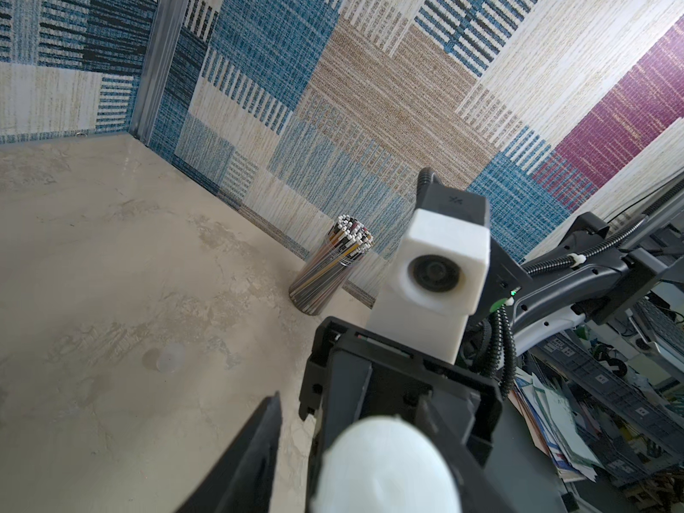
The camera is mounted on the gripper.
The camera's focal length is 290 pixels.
point <358, 17> camera distance (centimeters) ... 53
point <583, 293> observed depth (centimeters) ... 32
more distant: point <35, 367> or point <286, 376> ... point <286, 376>
estimated depth of point <149, 387> (centimeters) ... 34
measured distance point <358, 17> to point <286, 376> (centimeters) ... 61
depth to point <132, 378> (centimeters) ... 34
